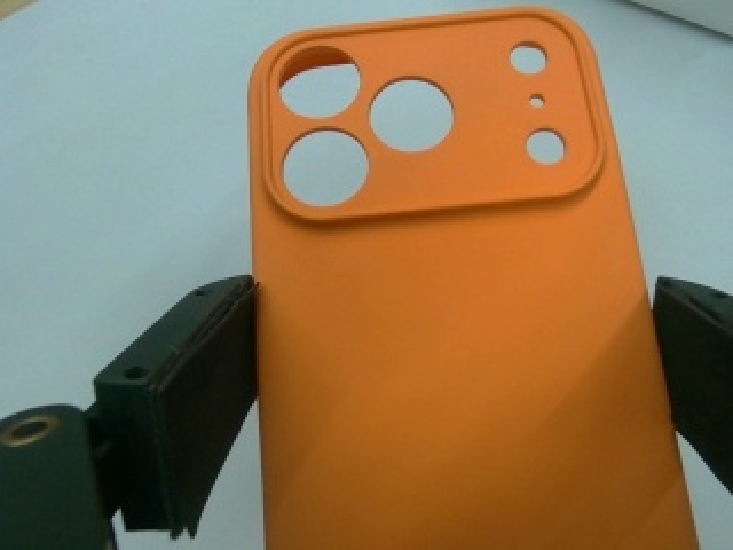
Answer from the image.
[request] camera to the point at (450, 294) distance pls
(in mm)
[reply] The point at (450, 294) sits about 85 mm away.
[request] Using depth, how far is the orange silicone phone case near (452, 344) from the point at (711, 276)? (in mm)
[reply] Somewhere around 168 mm.
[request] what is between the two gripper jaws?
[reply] an orange phone case is between them.
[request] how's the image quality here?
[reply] it's a bit soft and grainy, but the main shapes are still clear.
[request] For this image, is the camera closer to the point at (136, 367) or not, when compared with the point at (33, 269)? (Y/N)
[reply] Y
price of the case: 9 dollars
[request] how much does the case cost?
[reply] the case costs 9 dollars.
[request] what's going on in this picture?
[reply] a gripper with two dark jaws is around an orange phone case that has camera cutouts, over a pale surface.
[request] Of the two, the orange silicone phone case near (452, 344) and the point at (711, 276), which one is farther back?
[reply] Farther: the point at (711, 276)
